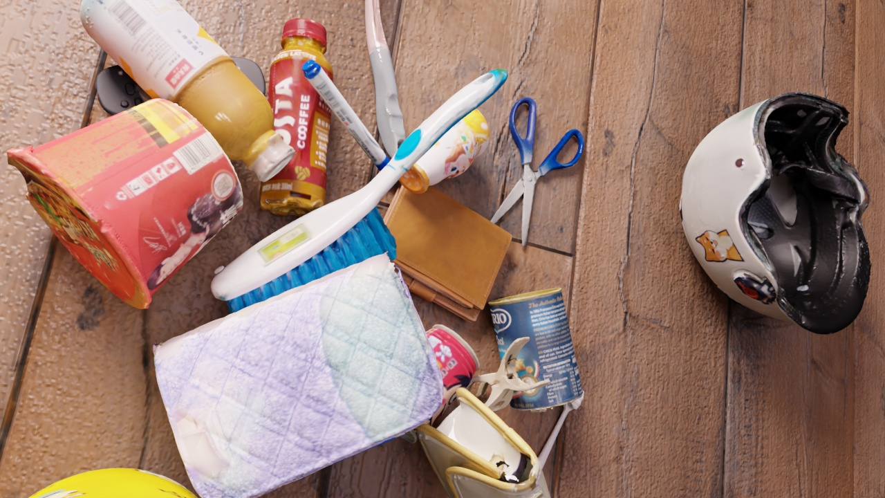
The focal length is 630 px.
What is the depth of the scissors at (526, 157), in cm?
70.8
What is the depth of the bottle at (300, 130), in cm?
57.4
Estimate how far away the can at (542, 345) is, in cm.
64.0
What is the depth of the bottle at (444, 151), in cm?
62.1
